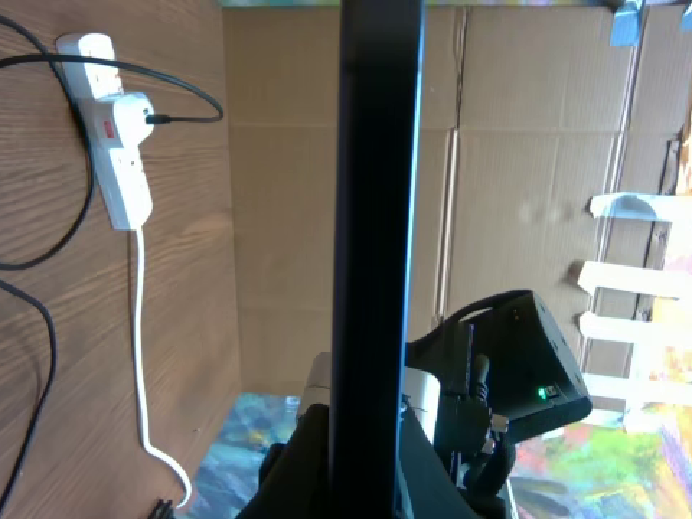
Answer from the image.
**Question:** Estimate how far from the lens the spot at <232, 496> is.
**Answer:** 1182 mm.

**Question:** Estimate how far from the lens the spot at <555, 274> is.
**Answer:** 951 mm.

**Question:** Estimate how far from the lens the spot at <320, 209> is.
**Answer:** 958 mm.

